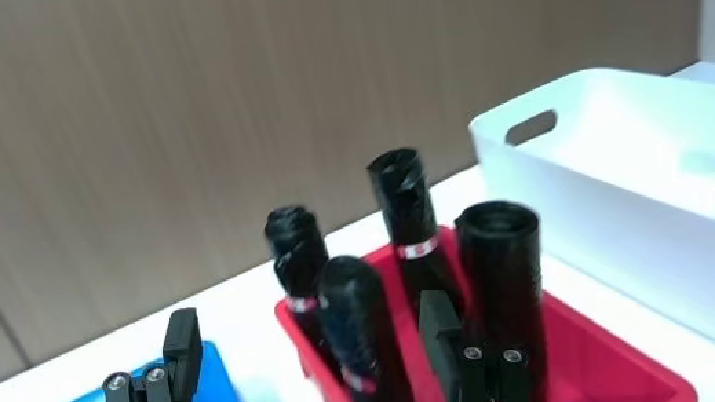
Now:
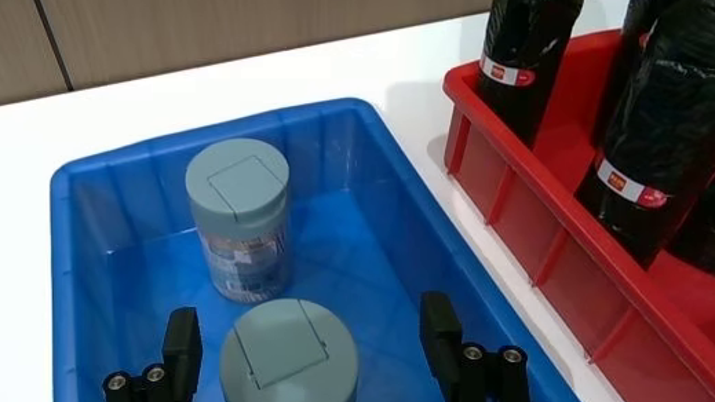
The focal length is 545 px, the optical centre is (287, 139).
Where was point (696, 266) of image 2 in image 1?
out of view
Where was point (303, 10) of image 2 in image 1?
[201, 263]
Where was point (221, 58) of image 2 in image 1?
[145, 314]
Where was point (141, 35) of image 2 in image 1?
[77, 313]
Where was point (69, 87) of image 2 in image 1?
[28, 365]
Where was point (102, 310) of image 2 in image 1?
out of view
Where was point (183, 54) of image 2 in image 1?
[114, 318]
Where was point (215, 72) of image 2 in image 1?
[141, 327]
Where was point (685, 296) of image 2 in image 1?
out of view
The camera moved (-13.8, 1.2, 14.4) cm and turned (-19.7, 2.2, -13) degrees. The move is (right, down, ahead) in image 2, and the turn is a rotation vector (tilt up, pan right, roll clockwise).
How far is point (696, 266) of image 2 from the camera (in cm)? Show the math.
Match in image 1: out of view, so can't triangulate
Depth by eye ~ 30.2 cm
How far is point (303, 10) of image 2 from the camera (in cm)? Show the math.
Match in image 1: (201, 263)
Lens distortion: small
Without the rotation = (201, 263) rotated by (19.7, -2.2, 13) degrees = (176, 50)
Shift in x = 176 - 303 = -127 px
Pixels from centre = 176 - 287 = -111 px
Depth = (focal length * move right - pixels from centre * move ahead) / shift = (545 * (-13.8) - (-111) * 14.4) / (-127) = (-7521 - (-1598.4)) / (-127) = -5922.6 / (-127) = 46.6 cm
